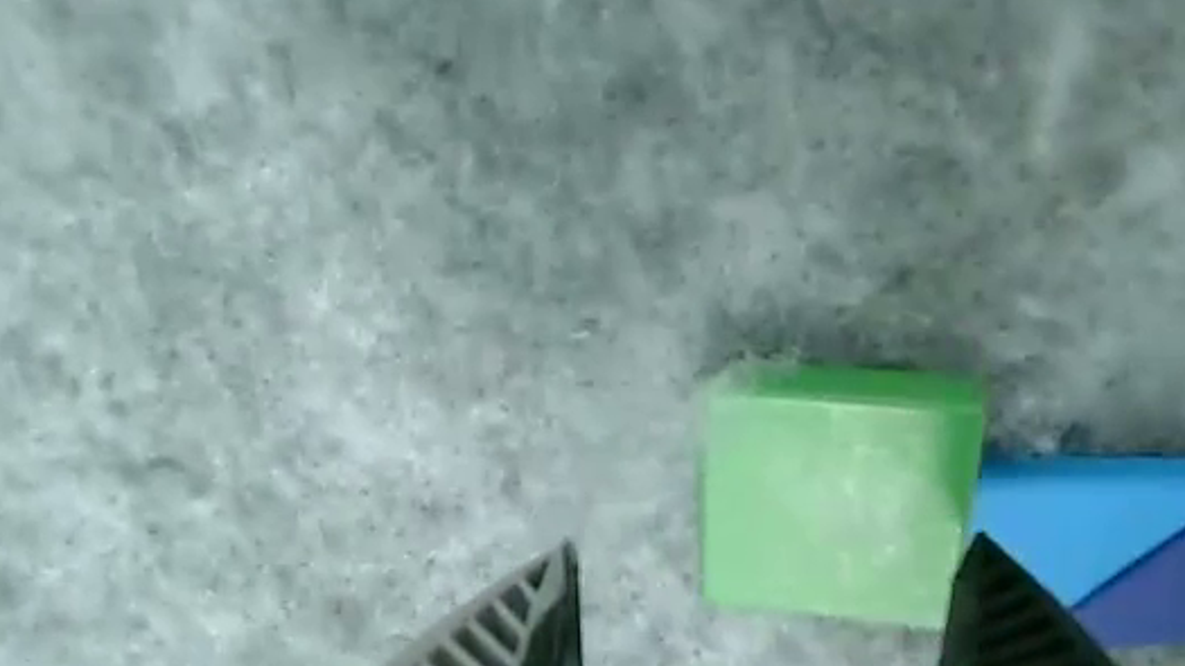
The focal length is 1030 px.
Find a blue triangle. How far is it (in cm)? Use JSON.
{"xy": [1077, 520], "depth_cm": 13.3}
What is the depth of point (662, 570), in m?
0.143
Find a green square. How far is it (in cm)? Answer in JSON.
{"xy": [840, 470], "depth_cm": 12.4}
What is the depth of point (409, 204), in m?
0.115
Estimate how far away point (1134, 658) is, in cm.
15.7
